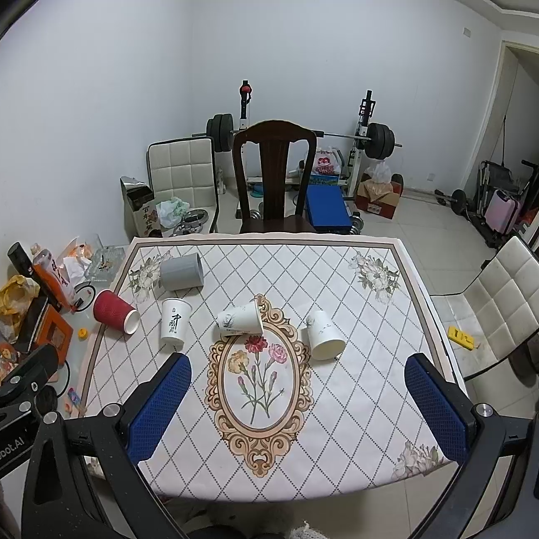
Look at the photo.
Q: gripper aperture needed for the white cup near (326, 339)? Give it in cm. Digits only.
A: 6.5
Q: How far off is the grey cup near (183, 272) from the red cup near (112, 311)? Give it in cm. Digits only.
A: 20.4
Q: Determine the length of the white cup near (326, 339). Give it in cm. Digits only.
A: 10.5
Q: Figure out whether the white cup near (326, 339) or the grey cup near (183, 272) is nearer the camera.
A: white cup
